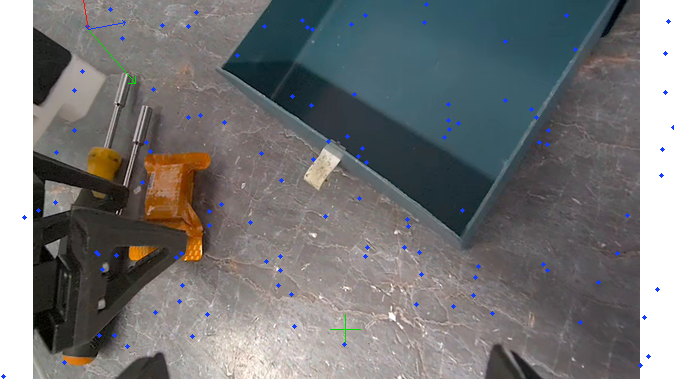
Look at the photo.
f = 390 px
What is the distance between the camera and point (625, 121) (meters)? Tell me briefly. Maybe 0.231m.
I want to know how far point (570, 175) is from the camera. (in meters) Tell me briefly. 0.234m or so.
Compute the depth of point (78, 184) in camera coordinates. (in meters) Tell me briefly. It's about 0.276m away.
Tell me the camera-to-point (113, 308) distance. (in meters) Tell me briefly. Around 0.220m.
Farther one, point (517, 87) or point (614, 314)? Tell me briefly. The more distant is point (517, 87).
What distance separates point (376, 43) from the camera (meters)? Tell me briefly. Estimated at 0.292m.
